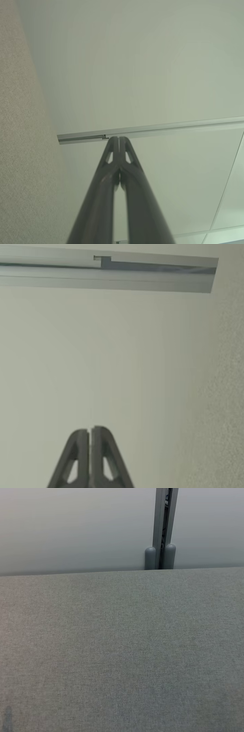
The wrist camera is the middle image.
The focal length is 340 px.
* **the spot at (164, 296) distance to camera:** 74.3 cm
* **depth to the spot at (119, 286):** 72.8 cm
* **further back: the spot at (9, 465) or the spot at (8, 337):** the spot at (9, 465)
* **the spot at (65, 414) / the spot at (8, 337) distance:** 24.1 cm
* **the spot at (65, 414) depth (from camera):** 84.5 cm
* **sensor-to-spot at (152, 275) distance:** 72.8 cm
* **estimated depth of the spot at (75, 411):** 84.3 cm
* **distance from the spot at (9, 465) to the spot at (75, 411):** 25.9 cm
